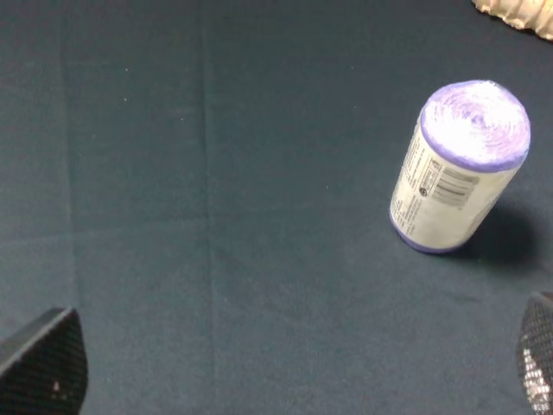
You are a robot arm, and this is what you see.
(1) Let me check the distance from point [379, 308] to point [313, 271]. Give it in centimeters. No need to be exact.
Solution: 5
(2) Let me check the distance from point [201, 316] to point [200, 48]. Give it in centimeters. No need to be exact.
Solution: 26
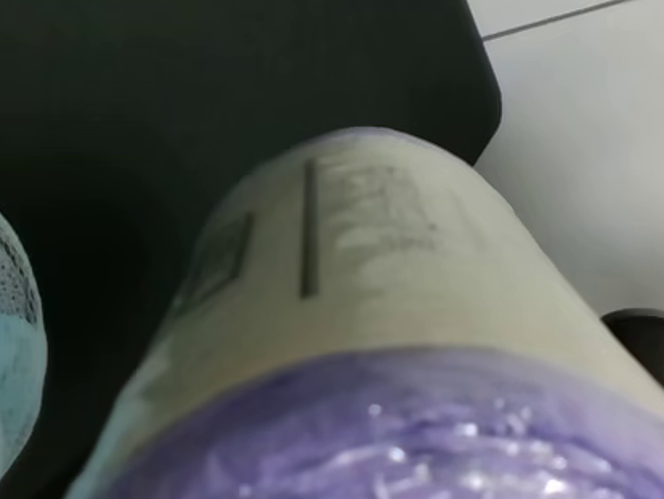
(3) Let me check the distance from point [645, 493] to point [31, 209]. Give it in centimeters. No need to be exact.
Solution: 33
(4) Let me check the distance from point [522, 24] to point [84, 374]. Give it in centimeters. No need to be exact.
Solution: 48
